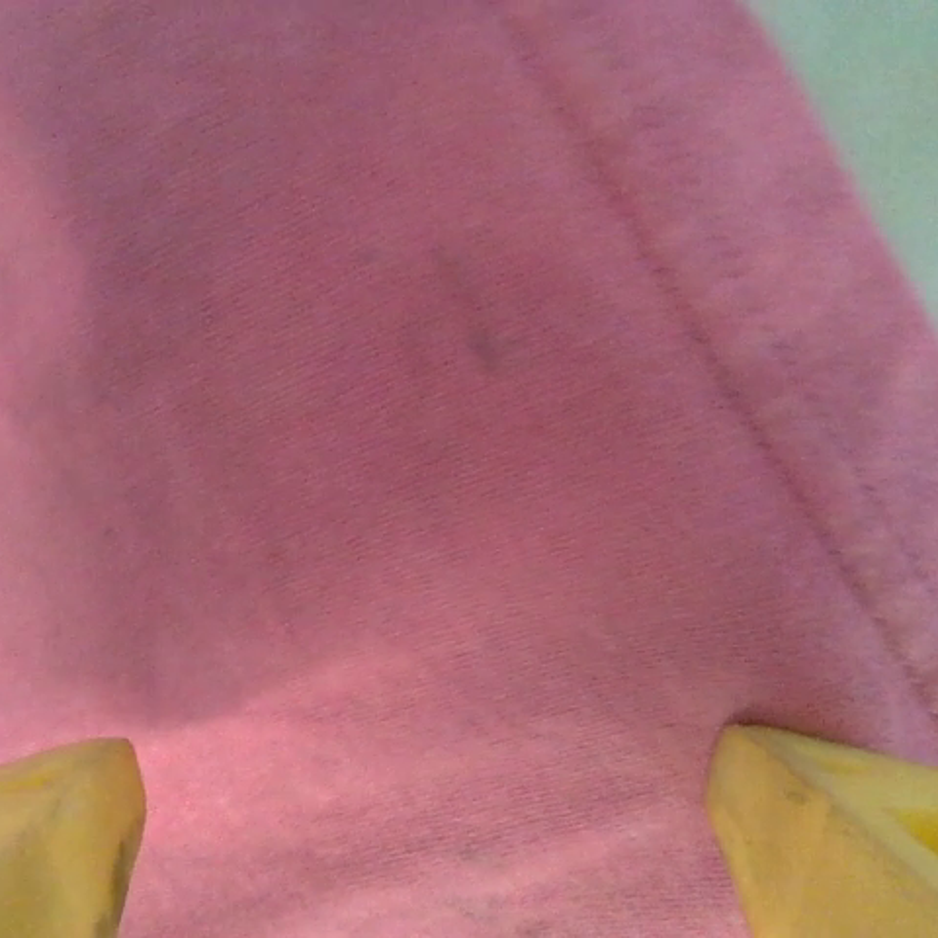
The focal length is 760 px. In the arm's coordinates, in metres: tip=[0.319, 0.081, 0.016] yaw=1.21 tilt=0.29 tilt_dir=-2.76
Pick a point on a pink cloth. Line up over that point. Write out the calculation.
Pink cloth: at (399, 411)
Where the gripper would land: (436, 747)
Error right in the picture ≈ -0.004 m
Error up in the picture ≈ 0.044 m
Picture right, in the arm's axes = (cos(yaw), sin(yaw)) = (cos(1.21), sin(1.21)) = (0.353, 0.936)
Picture up, in the arm's axes = (-sin(yaw), cos(yaw)) = (-0.936, 0.353)
Move = error right · picture right + error up · picture up = -0.004 · (0.353, 0.936) + 0.044 · (-0.936, 0.353) = (-0.043, 0.012) m
New position = tip + move = (0.319, 0.081) + (-0.043, 0.012) = (0.276, 0.093) m
Distance to move = √((-0.043)² + 0.012²) = 0.045 m
Lined up to begin with (within 0.02 m)? 0.045 ≥ 0.02, so no
